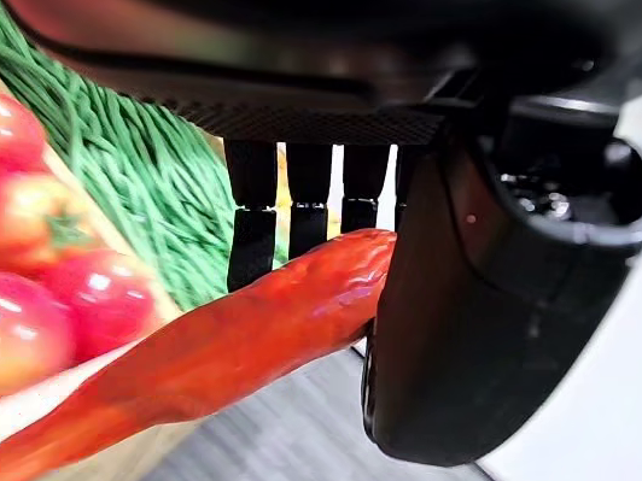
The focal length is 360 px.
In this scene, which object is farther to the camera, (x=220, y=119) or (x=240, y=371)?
(x=240, y=371)

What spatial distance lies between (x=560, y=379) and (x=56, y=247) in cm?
29.1

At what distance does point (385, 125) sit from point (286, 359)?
78mm

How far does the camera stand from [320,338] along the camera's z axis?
0.119 metres

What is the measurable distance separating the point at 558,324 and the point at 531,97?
37 millimetres

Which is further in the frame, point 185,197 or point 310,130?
point 185,197

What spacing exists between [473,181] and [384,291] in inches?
1.51

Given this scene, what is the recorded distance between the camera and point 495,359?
66mm

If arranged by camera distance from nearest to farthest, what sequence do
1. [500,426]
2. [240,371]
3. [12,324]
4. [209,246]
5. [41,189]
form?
[500,426]
[240,371]
[12,324]
[41,189]
[209,246]

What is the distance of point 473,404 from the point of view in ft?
0.242

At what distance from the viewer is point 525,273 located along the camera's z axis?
5.5cm

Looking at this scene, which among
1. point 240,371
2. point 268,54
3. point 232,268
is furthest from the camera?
point 232,268

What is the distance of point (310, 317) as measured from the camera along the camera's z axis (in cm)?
12.1

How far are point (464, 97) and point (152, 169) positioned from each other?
1.477ft

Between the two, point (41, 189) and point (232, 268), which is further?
point (41, 189)

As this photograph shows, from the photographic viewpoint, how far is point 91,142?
38.1 centimetres

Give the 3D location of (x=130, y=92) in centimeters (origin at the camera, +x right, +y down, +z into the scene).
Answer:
(-3.1, -2.5, 6.3)

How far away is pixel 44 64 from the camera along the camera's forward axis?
393mm

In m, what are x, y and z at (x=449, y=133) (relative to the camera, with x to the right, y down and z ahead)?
(0.022, -0.018, 0.060)

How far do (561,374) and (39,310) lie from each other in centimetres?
24.3

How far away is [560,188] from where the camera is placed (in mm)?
57

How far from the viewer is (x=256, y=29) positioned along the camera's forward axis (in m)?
0.047

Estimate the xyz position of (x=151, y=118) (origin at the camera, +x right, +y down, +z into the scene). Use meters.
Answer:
(-0.214, -0.155, 0.483)
